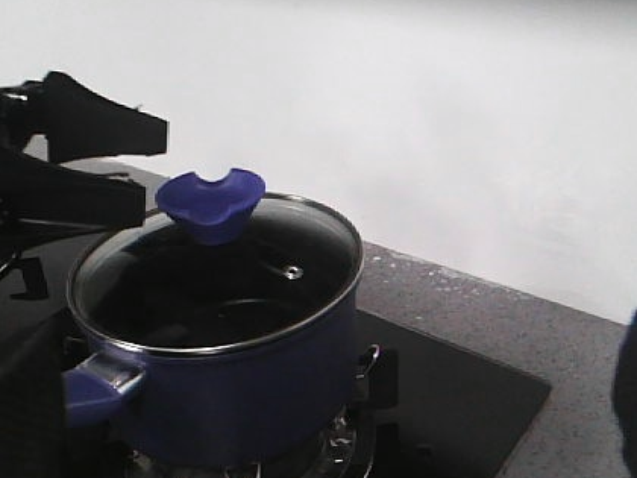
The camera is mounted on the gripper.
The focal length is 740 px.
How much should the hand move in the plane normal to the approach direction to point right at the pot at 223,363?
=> left 0.057 m; down 0.145 m
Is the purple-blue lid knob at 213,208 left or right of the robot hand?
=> left
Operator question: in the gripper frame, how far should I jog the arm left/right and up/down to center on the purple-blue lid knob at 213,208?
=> left 0.069 m; down 0.092 m
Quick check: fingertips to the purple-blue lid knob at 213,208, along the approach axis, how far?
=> 0.275 m
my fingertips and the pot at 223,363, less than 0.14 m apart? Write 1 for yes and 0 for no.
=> 0
